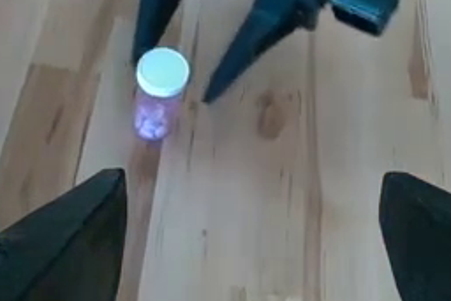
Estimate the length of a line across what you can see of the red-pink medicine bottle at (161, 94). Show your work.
True span ≈ 2.3 cm
Opposite edges: (138, 93), (182, 95)
Apparent span = √((182 − 138)² + (95 − 93)²) = 44 px
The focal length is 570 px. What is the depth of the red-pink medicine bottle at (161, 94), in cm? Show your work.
Distance = focal length × true span ÷ apparent span = 570 × 2.3 ÷ 44 = 29.8 cm
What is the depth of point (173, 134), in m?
0.350
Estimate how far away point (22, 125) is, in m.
0.333
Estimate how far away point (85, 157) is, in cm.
33.1
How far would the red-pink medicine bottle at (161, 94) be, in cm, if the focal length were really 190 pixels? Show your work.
Distance = focal length × true span ÷ apparent span = 190 × 2.3 ÷ 44 = 9.9 cm
